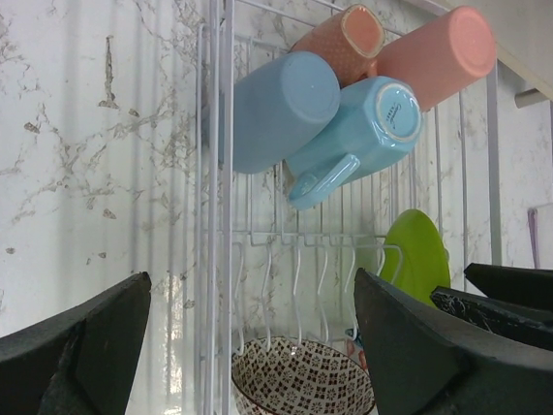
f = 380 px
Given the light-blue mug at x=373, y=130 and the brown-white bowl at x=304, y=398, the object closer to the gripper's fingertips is the light-blue mug.
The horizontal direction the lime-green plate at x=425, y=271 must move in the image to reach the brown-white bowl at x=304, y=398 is left.
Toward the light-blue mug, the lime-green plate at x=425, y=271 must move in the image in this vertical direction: up.
